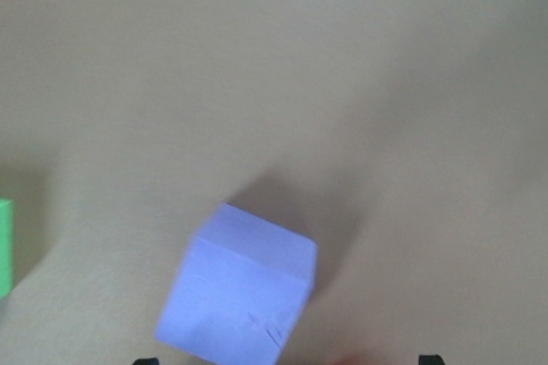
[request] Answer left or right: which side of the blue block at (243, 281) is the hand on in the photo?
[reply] Right.
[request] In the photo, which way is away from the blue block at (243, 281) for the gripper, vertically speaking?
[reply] Down.
